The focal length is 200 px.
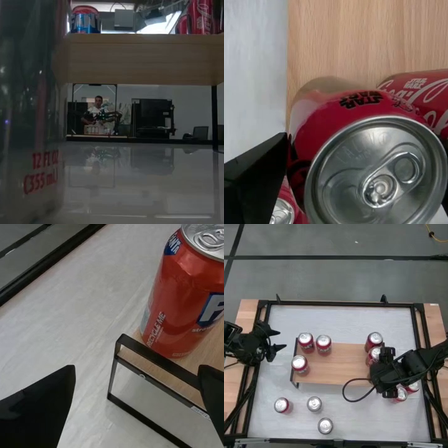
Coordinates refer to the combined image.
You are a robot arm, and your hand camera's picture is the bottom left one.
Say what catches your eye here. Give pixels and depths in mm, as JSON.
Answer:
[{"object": "red can", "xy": [201, 286], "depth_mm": 124}]

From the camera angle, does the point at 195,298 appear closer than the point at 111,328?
Yes

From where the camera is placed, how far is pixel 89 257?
0.524m

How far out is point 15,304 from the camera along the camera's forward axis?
16.90 inches

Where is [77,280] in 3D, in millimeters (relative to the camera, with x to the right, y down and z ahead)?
(-81, -131, 478)

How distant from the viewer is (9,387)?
33.7cm

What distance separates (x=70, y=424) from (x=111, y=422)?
64mm

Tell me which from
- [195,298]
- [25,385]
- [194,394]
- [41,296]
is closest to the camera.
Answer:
[195,298]

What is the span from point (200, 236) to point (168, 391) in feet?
0.430

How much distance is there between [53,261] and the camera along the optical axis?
498 millimetres

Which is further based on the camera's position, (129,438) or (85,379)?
(85,379)

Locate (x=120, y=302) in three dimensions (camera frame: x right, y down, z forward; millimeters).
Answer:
(19, -74, 450)

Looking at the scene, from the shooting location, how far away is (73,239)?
21.41 inches

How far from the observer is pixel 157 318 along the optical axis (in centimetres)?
16.6

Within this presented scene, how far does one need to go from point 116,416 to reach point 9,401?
0.920ft

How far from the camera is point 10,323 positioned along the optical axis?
40.4cm

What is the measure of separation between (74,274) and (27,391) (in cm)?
44.9

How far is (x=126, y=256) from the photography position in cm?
53.7
